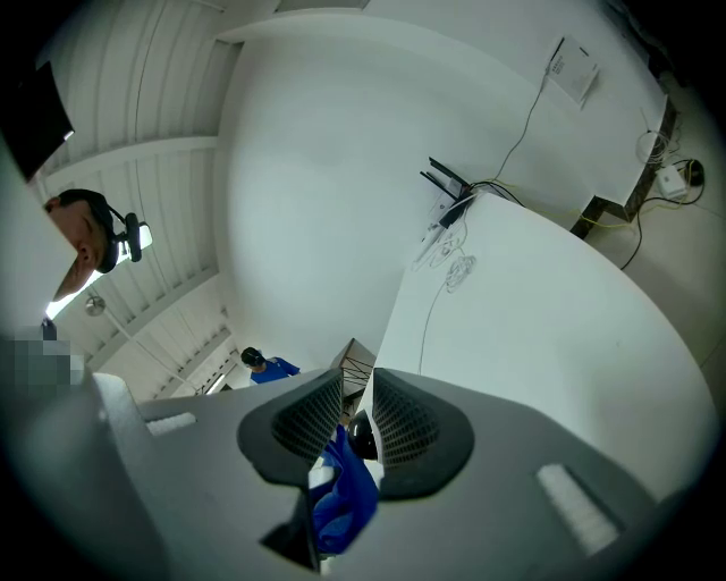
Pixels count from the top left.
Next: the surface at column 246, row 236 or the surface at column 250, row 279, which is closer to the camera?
surface at column 246, row 236
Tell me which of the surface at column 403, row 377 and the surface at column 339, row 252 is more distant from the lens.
surface at column 339, row 252
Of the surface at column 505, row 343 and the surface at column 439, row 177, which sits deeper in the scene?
surface at column 439, row 177
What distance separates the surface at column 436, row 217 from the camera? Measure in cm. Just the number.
66.8
